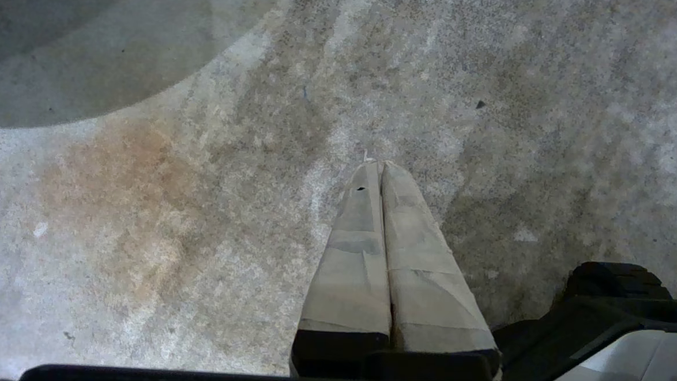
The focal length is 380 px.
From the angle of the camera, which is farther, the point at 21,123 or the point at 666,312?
the point at 21,123

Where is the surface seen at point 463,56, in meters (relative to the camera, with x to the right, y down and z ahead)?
(0.174, -0.186, 0.514)

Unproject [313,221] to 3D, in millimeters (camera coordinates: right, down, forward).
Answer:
(-36, 45, 542)

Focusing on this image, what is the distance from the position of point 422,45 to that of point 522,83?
0.488ft

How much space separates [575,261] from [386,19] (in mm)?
436

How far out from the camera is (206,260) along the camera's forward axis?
554mm

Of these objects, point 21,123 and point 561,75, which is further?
point 21,123

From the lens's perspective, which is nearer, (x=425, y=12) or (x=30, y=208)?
(x=425, y=12)

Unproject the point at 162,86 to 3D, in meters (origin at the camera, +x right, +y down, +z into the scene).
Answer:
(-0.253, -0.149, 0.537)

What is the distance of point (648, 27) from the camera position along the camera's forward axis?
19.67 inches

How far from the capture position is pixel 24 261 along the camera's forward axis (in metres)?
0.570

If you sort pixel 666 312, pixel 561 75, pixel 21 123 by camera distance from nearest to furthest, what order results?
1. pixel 666 312
2. pixel 561 75
3. pixel 21 123

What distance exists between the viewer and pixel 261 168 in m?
0.539

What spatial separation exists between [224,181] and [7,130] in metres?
0.333

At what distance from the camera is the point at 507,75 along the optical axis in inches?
20.20

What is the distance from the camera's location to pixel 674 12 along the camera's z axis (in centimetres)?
49.7

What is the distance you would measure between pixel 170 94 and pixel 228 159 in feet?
0.407

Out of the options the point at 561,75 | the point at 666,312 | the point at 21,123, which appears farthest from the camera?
the point at 21,123

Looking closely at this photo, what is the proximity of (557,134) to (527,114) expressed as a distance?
5.2 centimetres

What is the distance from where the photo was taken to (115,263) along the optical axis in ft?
1.843

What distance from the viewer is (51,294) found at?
572mm

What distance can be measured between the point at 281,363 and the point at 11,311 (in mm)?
427

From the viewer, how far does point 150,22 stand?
0.531 metres
